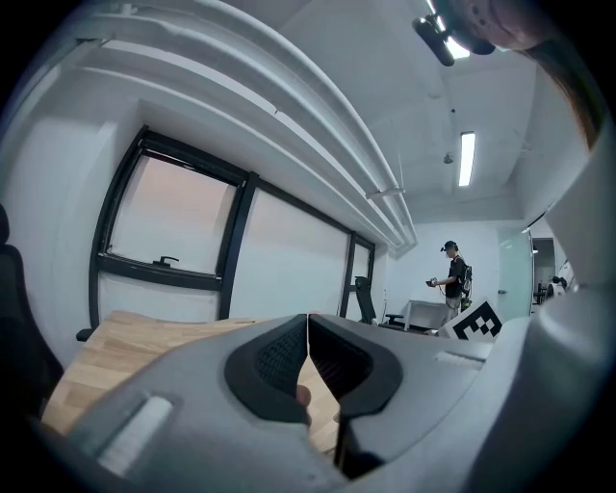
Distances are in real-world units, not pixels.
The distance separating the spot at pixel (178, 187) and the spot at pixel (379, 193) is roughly 186.0 cm.
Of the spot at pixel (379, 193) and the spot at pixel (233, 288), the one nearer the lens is the spot at pixel (233, 288).
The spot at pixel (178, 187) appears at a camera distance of 78.4 cm.
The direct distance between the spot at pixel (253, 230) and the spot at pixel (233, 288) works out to 51.1 cm.
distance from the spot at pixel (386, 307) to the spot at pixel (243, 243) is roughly 319.9 cm
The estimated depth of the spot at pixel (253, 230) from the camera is 121.1 cm.
